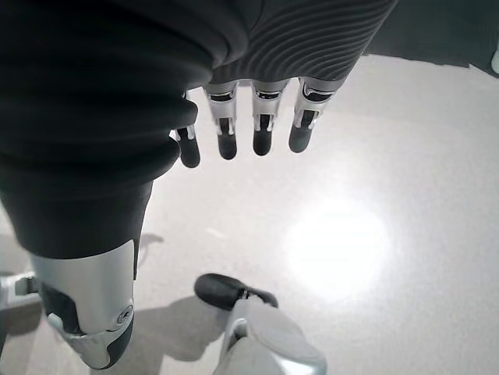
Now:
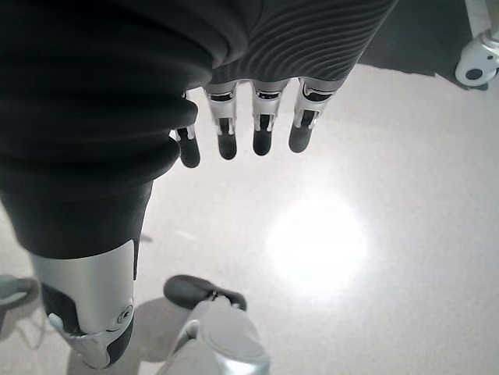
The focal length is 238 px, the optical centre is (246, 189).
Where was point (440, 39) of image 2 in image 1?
[474, 30]
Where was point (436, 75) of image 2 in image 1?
[471, 66]
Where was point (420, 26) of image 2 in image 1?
[452, 17]
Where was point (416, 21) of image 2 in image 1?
[448, 12]
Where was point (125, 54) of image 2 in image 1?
on the gripper
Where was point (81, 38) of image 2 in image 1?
on the gripper
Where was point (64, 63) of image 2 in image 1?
on the gripper
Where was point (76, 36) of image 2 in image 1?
on the gripper
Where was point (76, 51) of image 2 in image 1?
on the gripper
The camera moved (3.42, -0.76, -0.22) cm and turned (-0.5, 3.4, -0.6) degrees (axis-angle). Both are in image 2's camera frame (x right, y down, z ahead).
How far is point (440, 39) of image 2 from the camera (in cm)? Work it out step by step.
Same point in image 1: (474, 30)
Lens distortion: too large to triangulate
Estimated depth ~ 64.0 cm
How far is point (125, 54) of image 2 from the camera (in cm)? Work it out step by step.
Same point in image 1: it moves with the camera, so can't triangulate
Estimated depth ~ 4.1 cm
